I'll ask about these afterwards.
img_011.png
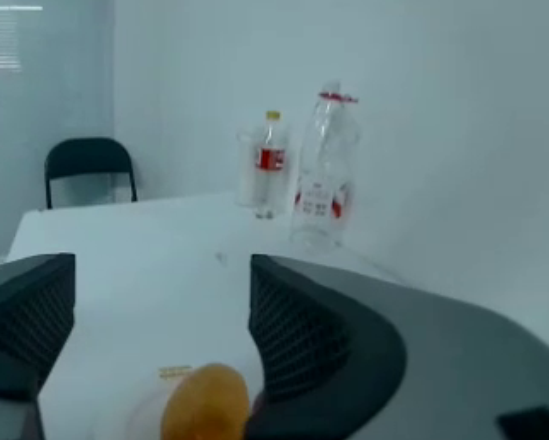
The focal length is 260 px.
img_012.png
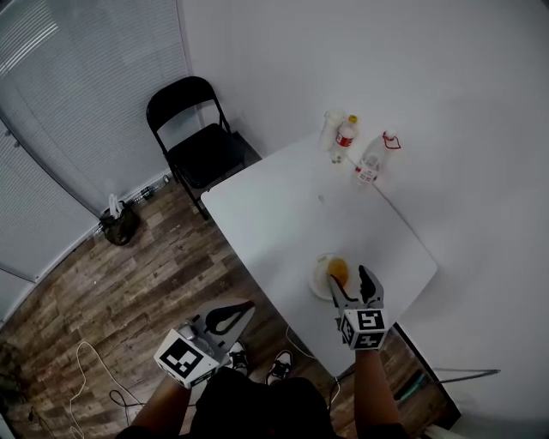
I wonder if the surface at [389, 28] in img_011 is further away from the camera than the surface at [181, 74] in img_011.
no

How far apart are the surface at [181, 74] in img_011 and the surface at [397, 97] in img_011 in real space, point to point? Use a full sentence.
The direct distance between the surface at [181, 74] in img_011 and the surface at [397, 97] in img_011 works out to 36.9 in.

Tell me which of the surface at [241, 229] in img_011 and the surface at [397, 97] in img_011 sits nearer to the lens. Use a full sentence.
Between the surface at [241, 229] in img_011 and the surface at [397, 97] in img_011, the one closer to the camera is the surface at [397, 97] in img_011.

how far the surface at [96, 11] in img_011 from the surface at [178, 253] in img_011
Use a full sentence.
Between the surface at [96, 11] in img_011 and the surface at [178, 253] in img_011, the distance is 53.2 in.

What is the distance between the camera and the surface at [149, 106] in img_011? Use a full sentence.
From where the picture was taken, the surface at [149, 106] in img_011 is about 48.1 in away.

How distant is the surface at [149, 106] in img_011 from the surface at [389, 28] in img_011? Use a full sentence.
The straight-line distance between the surface at [389, 28] in img_011 and the surface at [149, 106] in img_011 is 50.1 in.

